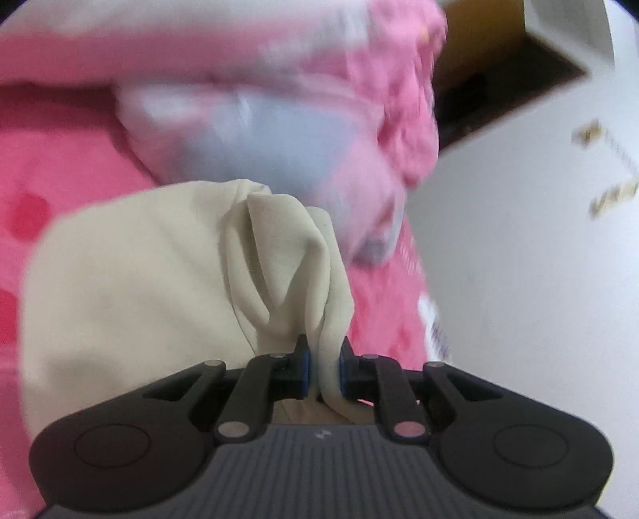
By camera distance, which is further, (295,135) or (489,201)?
(489,201)

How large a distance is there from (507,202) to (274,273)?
144.3 centimetres

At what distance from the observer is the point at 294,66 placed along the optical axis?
257mm

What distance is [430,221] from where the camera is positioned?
4.790 ft

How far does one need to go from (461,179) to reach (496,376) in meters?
0.999

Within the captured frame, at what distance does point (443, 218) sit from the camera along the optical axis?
1.415 meters

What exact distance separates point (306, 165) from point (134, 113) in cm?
18.1

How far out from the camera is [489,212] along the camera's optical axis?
1256 millimetres

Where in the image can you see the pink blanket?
(60, 160)

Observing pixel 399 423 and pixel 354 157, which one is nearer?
pixel 399 423

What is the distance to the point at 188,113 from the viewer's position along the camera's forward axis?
0.747ft

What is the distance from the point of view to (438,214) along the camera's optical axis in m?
1.440

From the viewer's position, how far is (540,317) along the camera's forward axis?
3.314ft

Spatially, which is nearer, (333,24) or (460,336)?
(333,24)

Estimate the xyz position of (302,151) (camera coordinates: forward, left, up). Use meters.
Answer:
(0.281, 0.018, 0.125)

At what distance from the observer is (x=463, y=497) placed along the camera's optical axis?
3.9 cm

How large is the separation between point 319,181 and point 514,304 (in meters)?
1.197

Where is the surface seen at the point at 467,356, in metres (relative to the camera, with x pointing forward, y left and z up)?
(1.189, -0.663, -0.365)
